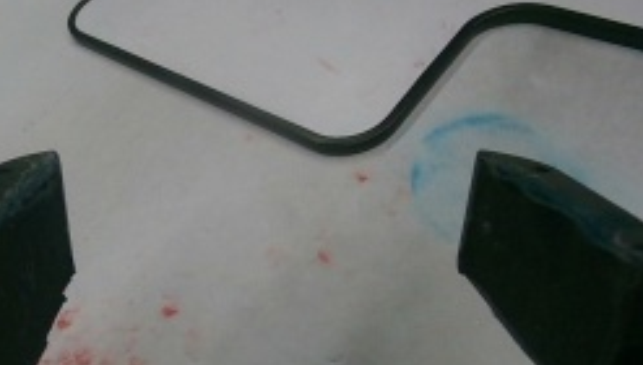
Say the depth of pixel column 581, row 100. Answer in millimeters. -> About 182 millimetres from the camera.
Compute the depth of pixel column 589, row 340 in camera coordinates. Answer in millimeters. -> Somewhere near 85 millimetres.
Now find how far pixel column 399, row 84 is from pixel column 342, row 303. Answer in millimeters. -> About 77 millimetres apart.
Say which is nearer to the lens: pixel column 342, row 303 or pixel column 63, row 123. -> The closer one is pixel column 342, row 303.
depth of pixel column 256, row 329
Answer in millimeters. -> Roughly 147 millimetres.
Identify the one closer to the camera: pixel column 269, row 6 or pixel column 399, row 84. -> Pixel column 399, row 84, I think.
